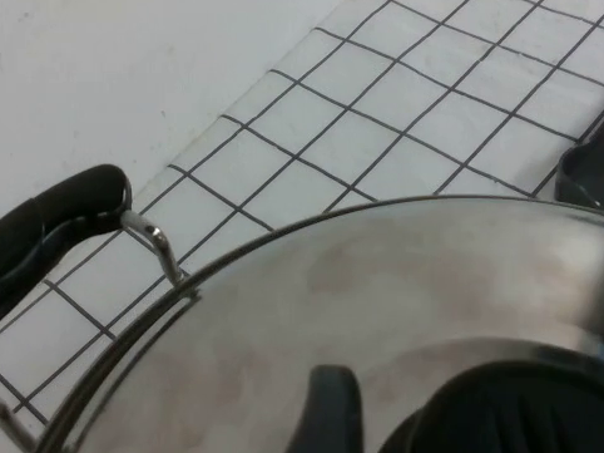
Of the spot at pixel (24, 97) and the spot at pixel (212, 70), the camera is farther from the spot at pixel (212, 70).
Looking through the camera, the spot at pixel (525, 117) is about 18.6 in away.
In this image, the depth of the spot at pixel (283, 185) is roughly 18.2 in.
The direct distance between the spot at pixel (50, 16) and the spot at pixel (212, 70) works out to 5.1 in.
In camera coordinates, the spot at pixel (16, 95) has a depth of 13.9 in.
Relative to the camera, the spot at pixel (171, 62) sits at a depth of 17.0 in.
